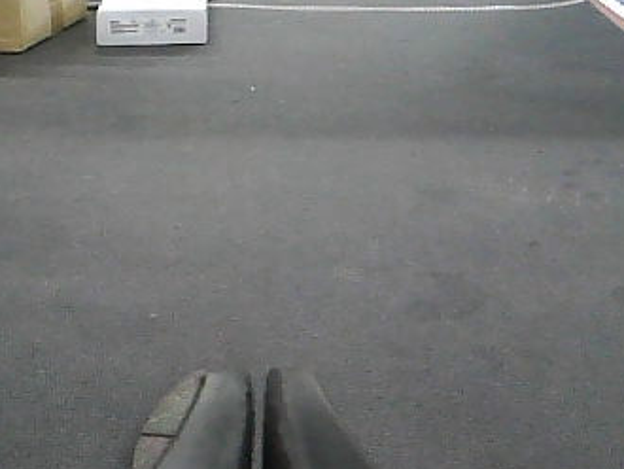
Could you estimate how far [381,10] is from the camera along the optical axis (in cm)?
140.2

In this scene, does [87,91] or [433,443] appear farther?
[87,91]

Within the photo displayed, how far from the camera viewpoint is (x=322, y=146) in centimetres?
81.0

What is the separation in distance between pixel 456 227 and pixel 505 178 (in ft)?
0.367

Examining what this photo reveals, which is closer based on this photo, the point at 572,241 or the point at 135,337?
the point at 135,337

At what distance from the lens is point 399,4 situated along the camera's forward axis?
1450 mm

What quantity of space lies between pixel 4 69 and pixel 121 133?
29.3 centimetres

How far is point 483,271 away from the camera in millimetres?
588

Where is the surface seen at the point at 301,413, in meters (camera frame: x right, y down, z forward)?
(-0.001, 0.020, 0.107)

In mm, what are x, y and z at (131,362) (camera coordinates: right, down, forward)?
(-94, 67, 484)

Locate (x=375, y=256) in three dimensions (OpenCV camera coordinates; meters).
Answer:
(0.040, 0.014, 0.607)

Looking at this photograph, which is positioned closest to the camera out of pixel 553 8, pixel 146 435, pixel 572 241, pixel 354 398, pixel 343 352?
pixel 146 435

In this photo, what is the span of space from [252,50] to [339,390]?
0.772 meters

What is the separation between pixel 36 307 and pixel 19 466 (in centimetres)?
14.6

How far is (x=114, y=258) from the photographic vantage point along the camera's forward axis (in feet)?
1.962

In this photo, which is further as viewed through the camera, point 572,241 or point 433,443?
point 572,241

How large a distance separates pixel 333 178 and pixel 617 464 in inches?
14.51

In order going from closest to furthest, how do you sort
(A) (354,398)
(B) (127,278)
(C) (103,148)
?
(A) (354,398), (B) (127,278), (C) (103,148)

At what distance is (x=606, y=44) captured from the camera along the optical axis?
1178mm

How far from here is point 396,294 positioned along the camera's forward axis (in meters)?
0.558

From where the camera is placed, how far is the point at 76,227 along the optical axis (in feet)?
2.102

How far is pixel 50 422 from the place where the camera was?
0.435m

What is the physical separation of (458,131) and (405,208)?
0.651 feet
